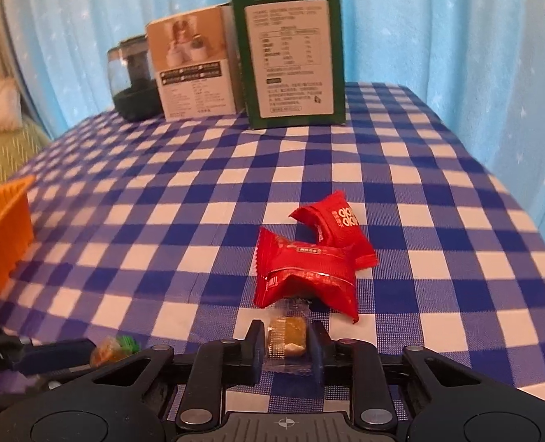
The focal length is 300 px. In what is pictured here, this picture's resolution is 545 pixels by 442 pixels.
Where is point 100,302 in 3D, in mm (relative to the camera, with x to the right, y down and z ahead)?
(-133, 59, 203)

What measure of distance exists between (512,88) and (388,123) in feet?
1.303

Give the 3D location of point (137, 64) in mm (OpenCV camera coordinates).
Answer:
(-258, -307, 498)

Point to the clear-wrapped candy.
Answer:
[287, 336]

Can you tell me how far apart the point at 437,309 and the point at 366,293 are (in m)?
0.047

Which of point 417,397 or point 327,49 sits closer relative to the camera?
point 417,397

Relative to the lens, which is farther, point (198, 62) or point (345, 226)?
point (198, 62)

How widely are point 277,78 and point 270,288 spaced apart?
11.26 inches

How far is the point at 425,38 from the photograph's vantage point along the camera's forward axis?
0.489 m

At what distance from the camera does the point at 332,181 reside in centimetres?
28.0

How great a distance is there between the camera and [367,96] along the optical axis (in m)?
0.487

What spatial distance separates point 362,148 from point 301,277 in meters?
0.213

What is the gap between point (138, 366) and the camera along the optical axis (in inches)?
3.02

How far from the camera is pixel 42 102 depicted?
3.524ft

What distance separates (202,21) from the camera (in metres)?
0.381

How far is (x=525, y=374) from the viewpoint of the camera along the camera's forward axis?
117 mm

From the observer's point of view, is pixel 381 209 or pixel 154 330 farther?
pixel 381 209

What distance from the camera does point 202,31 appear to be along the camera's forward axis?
1.285 feet
